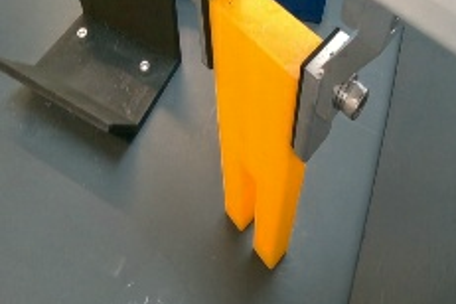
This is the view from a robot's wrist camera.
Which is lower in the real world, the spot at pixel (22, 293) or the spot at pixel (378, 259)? spot at pixel (22, 293)
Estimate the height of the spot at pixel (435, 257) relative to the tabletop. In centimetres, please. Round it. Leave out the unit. 5
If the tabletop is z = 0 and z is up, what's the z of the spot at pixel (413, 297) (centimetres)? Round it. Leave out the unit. 4
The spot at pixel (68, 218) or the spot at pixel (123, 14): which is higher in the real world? spot at pixel (123, 14)
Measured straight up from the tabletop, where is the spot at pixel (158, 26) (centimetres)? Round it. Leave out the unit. 3
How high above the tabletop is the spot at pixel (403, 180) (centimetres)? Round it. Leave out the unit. 3
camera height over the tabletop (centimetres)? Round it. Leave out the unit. 23
